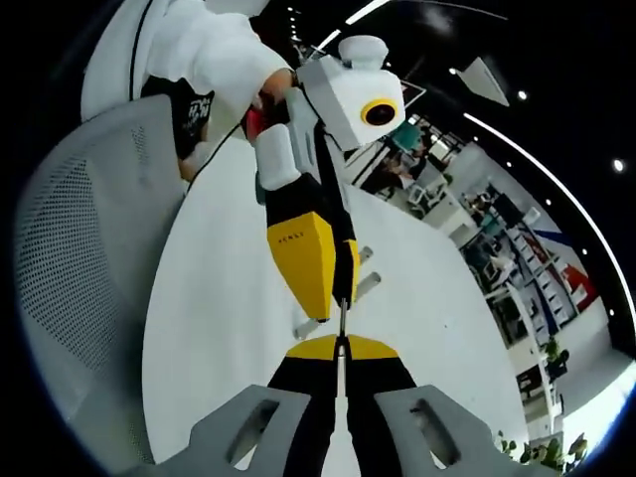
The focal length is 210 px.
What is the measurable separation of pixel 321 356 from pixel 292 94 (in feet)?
0.464

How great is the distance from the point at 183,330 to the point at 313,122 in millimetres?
226

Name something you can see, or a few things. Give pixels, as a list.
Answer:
- cotter pin (341, 319)

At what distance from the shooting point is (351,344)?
97 millimetres

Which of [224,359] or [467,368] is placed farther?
[467,368]

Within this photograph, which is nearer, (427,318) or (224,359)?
(224,359)

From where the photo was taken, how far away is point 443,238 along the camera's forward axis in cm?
96.4

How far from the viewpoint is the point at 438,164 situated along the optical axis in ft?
16.591

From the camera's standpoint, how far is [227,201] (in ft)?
1.052

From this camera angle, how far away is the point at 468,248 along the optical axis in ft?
12.132

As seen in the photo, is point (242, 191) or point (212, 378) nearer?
point (212, 378)

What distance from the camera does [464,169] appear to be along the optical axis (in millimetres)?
4734

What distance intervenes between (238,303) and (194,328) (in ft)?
0.210

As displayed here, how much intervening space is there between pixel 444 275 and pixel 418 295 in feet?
0.854

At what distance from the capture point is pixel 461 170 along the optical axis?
477.4 centimetres

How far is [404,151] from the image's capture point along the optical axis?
5.677ft

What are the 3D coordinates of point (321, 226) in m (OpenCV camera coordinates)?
(-0.004, -0.008, 0.101)

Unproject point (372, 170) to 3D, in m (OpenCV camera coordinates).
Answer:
(0.475, -0.835, 2.293)
